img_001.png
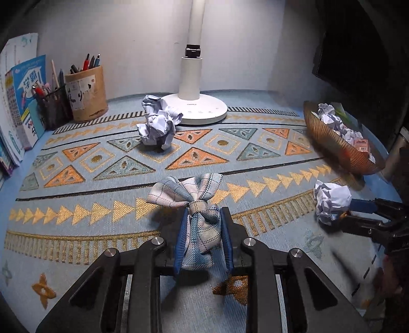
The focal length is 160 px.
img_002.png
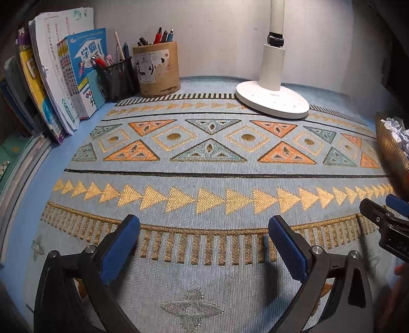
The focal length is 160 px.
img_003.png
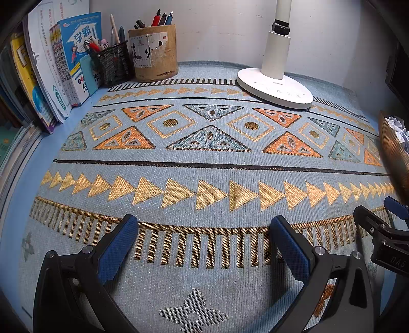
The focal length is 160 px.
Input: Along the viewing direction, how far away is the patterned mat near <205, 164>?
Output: 147 mm.
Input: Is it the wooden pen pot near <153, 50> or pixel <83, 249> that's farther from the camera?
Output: The wooden pen pot near <153, 50>.
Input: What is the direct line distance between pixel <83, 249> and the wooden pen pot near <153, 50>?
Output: 309 mm.
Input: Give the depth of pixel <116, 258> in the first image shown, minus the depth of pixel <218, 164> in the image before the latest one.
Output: -112 mm.
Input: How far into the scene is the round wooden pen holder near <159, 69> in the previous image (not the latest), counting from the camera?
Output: 259 mm.
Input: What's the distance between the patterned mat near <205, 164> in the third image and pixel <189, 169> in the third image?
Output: 16 mm.
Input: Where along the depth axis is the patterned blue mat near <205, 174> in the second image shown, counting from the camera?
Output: 165 mm.
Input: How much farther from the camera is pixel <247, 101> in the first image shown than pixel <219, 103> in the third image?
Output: 211 mm.
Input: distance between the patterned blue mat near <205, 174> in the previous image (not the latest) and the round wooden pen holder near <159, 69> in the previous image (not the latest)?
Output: 244 mm.
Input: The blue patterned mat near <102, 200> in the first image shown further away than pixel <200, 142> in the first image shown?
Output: No.
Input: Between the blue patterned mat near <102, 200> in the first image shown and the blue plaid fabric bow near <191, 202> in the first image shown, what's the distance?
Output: 112 mm.
